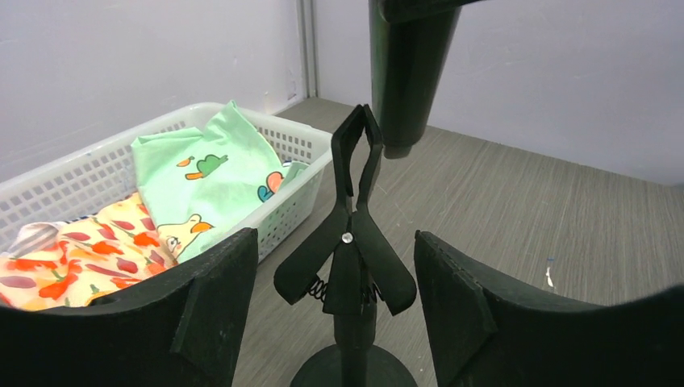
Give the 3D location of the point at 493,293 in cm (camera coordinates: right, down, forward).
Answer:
(3.5, 2.2, 7.9)

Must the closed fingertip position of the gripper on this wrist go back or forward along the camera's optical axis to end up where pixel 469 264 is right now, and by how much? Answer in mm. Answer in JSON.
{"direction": "back", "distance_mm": 48}

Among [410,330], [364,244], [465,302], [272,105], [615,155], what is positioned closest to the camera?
[465,302]

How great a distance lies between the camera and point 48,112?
1.434ft

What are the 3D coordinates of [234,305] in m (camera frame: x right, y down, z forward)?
(-0.036, 0.037, 0.117)

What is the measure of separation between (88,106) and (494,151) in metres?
0.627

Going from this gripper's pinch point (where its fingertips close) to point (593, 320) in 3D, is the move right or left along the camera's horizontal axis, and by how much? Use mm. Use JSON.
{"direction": "right", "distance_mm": 35}

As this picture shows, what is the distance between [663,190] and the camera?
0.505m

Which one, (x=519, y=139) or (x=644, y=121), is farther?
(x=519, y=139)

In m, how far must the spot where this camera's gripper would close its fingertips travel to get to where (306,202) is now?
0.273

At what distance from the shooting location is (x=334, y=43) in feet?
2.465

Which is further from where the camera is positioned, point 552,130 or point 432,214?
point 552,130

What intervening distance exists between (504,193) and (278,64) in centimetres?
51.9

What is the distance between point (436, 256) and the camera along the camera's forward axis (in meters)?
0.116

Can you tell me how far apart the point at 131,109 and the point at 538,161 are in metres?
0.646

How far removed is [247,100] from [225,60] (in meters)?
0.092

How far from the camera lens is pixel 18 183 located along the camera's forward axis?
357 mm

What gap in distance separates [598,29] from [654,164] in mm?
230

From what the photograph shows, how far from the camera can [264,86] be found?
2.390ft

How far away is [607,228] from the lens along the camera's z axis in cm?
44.2

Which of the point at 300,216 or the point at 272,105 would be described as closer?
the point at 300,216

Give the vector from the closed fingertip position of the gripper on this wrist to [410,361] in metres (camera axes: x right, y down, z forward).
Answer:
(0.064, 0.129, 0.157)

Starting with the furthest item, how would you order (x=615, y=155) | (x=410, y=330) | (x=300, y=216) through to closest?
(x=615, y=155), (x=300, y=216), (x=410, y=330)

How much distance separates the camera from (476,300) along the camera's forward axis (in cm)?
8.3

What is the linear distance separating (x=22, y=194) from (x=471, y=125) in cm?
67.5

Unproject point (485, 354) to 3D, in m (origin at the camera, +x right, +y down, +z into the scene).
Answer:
(0.033, 0.036, 0.078)

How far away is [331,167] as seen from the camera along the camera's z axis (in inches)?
22.14
